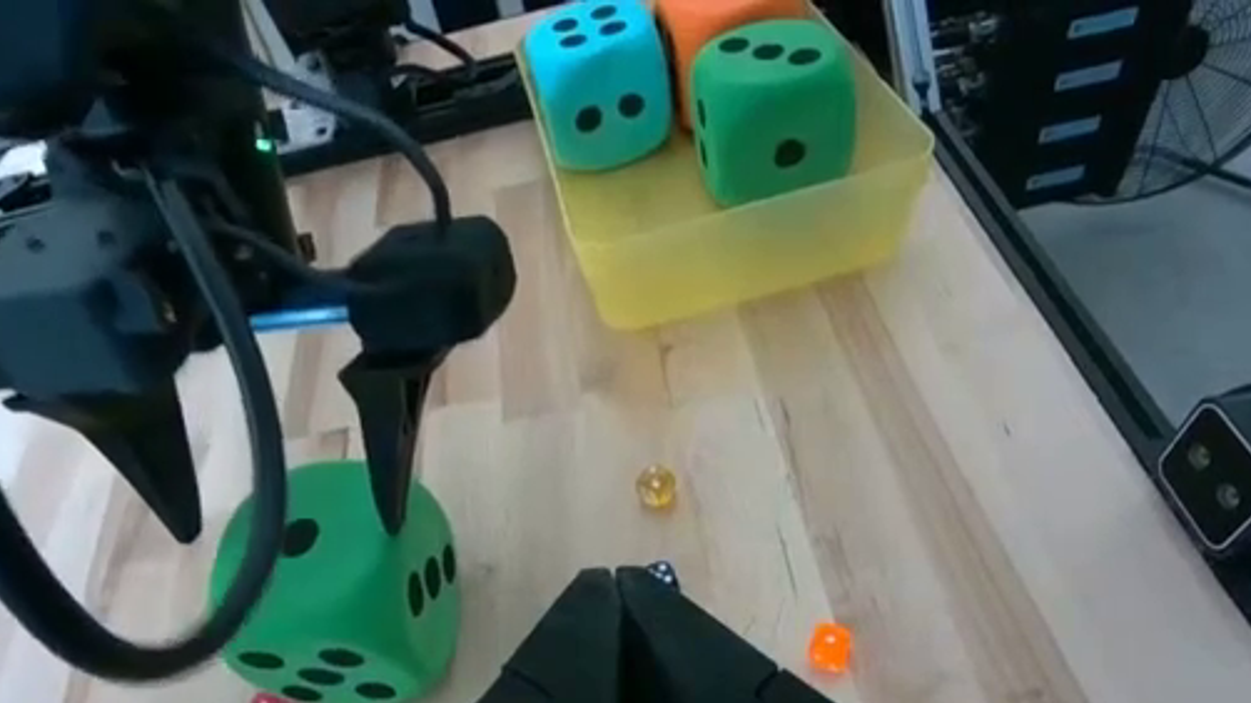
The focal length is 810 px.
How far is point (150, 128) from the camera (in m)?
0.222
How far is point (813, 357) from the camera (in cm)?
41.2
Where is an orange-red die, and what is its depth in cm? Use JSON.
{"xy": [831, 636], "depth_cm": 30.9}
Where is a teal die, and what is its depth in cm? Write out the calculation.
Position in the image: (594, 48)
Endpoints: (536, 100), (666, 66)
Size in the image = sqrt((666 - 536)**2 + (100 - 66)**2) = 134 px
Actual size ~ 8.5 cm
Distance from the camera = focal length * actual size / size in the image = 810 * 8.5 / 134 = 51.4 cm
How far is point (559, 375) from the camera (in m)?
0.443
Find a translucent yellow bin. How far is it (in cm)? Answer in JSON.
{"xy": [681, 258], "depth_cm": 41.5}
